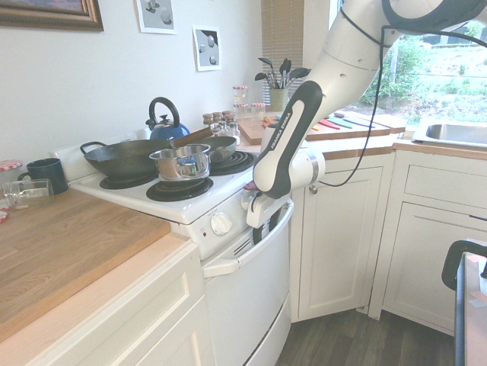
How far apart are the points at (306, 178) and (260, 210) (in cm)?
15.6
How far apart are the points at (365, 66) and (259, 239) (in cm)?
50.2
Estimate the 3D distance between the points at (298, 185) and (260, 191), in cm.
13.9
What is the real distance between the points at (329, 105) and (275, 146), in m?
0.130
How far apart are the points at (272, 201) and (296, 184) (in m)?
0.188
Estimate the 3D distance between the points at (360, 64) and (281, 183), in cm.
25.7
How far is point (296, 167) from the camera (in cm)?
61.1
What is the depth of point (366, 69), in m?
0.514
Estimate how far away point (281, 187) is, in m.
0.613
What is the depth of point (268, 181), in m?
0.623
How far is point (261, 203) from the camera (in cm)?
74.1
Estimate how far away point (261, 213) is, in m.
0.755
